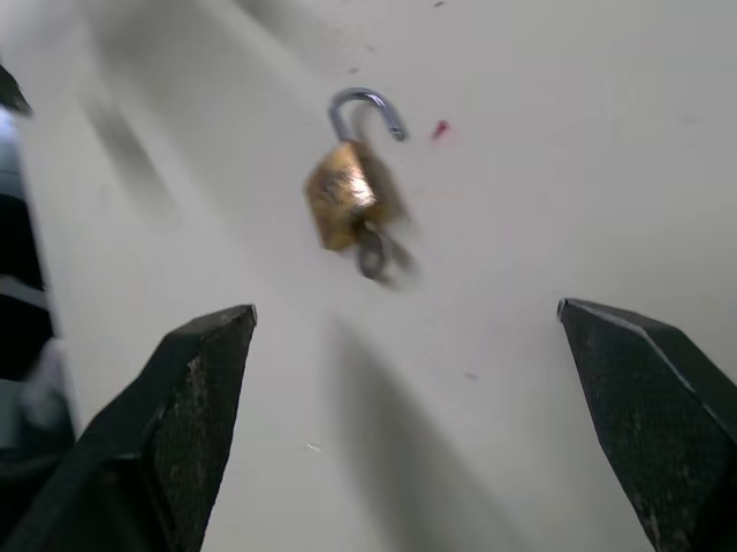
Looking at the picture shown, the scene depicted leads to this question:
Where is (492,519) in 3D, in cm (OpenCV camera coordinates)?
(3.0, 5.8, 10.6)

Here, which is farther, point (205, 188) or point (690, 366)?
point (205, 188)

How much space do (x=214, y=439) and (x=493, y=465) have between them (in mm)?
68

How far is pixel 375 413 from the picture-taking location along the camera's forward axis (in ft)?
0.422

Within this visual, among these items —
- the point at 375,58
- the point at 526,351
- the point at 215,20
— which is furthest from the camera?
the point at 215,20

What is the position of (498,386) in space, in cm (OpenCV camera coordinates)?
(3.4, 2.8, 11.4)

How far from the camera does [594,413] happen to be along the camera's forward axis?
86 mm

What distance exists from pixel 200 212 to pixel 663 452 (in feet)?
0.578

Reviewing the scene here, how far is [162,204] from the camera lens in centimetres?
20.6

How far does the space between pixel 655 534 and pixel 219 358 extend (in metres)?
0.075

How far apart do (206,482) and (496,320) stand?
7.9cm

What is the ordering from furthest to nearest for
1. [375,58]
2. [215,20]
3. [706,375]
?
[215,20]
[375,58]
[706,375]

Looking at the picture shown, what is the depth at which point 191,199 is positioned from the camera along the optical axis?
0.642 feet

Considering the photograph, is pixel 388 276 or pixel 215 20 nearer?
pixel 388 276

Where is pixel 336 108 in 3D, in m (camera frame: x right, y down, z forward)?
(-0.010, -0.060, 0.161)

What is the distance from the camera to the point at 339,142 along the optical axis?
0.156 m

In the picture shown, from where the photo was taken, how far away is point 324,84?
171mm

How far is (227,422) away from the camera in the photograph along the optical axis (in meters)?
0.083

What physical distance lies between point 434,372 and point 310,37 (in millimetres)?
145

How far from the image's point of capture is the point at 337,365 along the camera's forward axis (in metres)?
0.138

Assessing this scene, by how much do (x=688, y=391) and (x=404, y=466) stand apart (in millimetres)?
77

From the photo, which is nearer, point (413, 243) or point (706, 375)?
point (706, 375)

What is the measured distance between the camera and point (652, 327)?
0.238 ft
